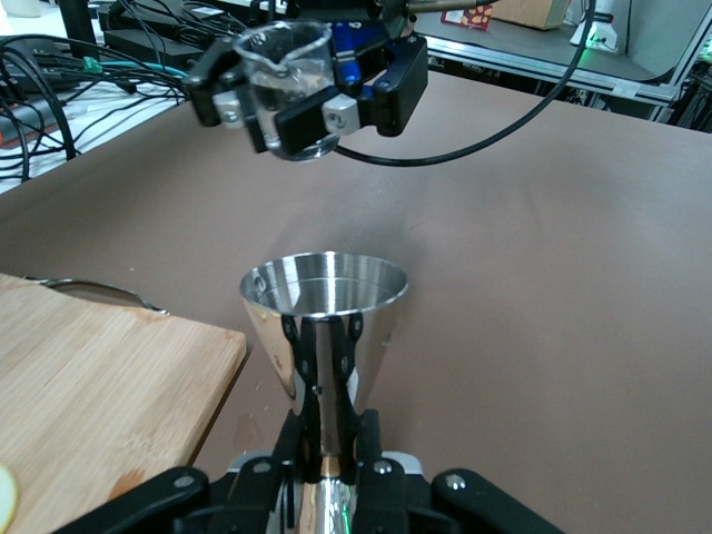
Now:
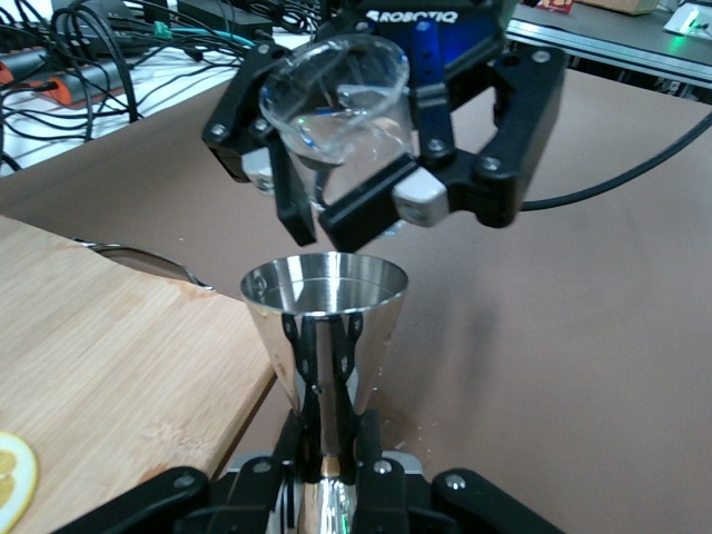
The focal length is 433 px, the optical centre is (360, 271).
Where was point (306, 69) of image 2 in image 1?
moved
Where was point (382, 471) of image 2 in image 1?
on the gripper
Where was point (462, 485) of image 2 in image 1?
on the gripper
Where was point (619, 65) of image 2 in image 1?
[532, 76]
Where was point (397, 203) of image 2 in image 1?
moved
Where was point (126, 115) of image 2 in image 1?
[62, 152]
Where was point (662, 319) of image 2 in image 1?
[566, 303]
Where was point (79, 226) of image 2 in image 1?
[28, 265]
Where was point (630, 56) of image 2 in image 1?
[542, 68]
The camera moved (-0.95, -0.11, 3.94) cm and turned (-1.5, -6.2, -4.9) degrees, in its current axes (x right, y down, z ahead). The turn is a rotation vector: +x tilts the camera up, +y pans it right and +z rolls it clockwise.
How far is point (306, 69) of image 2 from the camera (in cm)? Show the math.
In image 1: it moved, so can't triangulate
Estimated depth ~ 15.6 cm
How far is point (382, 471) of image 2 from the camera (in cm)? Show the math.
In image 1: it moves with the camera, so can't triangulate
Estimated depth ~ 11.5 cm
